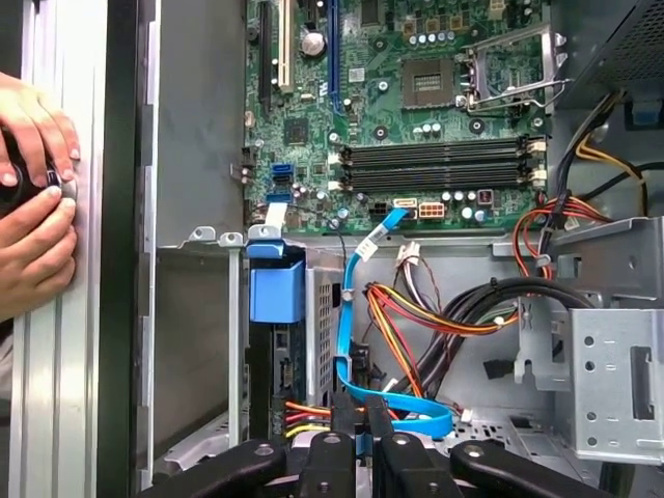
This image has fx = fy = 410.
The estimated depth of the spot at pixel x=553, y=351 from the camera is 26.4 centimeters.
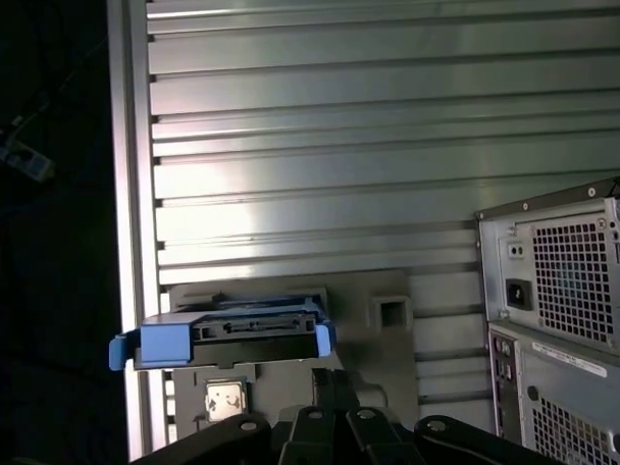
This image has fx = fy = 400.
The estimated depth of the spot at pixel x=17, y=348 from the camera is 114.3 centimeters.
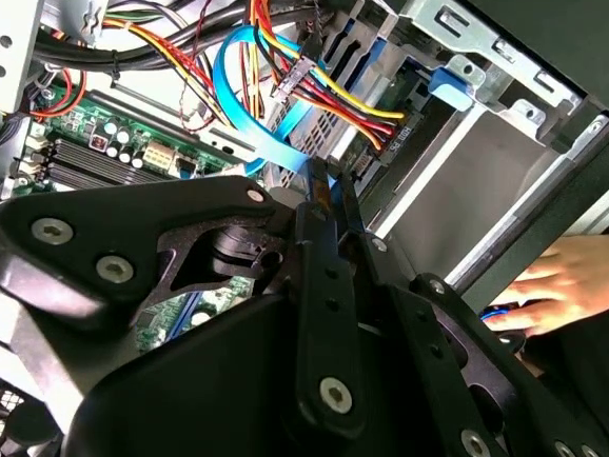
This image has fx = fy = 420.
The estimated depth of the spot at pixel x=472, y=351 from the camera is 10.7 centimeters.
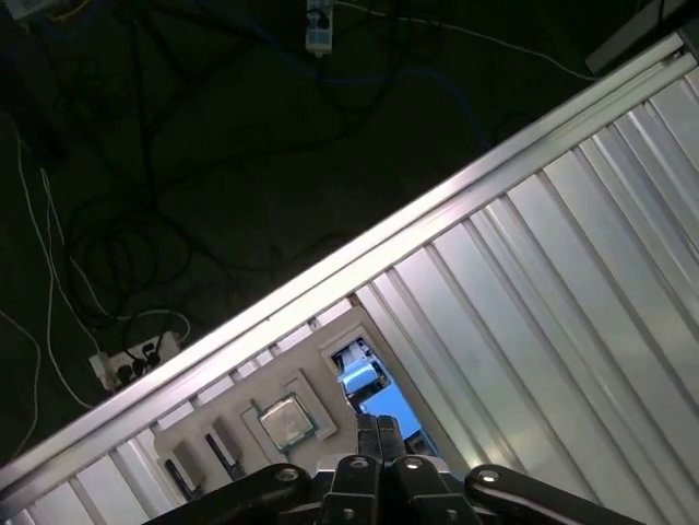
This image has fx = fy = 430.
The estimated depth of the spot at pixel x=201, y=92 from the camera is 118.9 centimeters.
